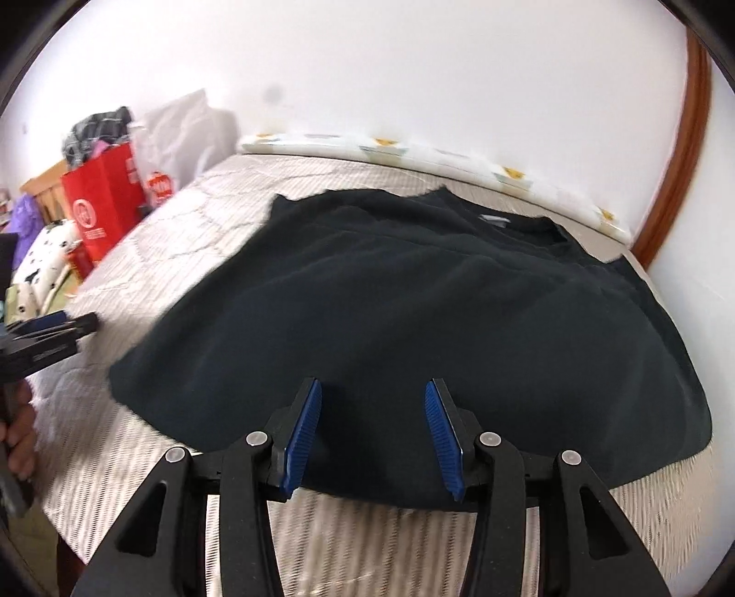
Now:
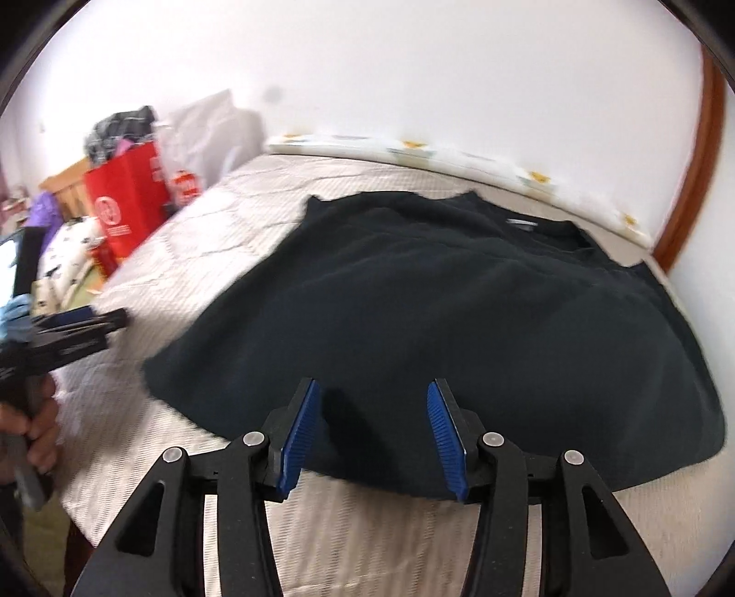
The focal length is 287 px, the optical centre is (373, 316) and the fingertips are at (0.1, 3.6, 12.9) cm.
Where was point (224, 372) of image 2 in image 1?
[182, 374]
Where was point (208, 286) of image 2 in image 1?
[175, 289]
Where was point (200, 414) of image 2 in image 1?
[159, 419]
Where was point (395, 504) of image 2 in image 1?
[355, 510]
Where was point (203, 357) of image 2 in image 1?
[163, 359]
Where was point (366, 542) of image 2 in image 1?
[329, 549]
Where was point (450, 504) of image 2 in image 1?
[413, 511]
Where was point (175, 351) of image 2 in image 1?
[141, 354]
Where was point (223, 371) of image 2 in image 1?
[181, 373]
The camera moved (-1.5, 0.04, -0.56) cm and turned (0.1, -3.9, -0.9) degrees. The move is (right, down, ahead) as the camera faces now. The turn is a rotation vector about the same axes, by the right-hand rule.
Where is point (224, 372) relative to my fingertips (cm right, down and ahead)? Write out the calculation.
Match in image 1: (182, 374)
Lens distortion: too large to triangulate
Depth ≈ 15.7 cm
Right of the camera ≈ -9.1 cm
Down from the camera ≈ 3.4 cm
Offset = (right, down, depth) - fingertips = (-9.1, 3.4, 15.7) - (0.1, 3.6, 12.9) = (-9.2, -0.2, 2.8) cm
If I closed now, would that point be between the fingertips? no
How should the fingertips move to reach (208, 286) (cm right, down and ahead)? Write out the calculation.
Match in image 1: (175, 289)
Lens distortion: too large to triangulate
Depth ≈ 25.8 cm
Right of the camera ≈ -16.8 cm
Down from the camera ≈ -3.0 cm
Offset = (right, down, depth) - fingertips = (-16.8, -3.0, 25.8) - (0.1, 3.6, 12.9) = (-16.9, -6.6, 12.9) cm
If I closed now, would that point be between the fingertips? no
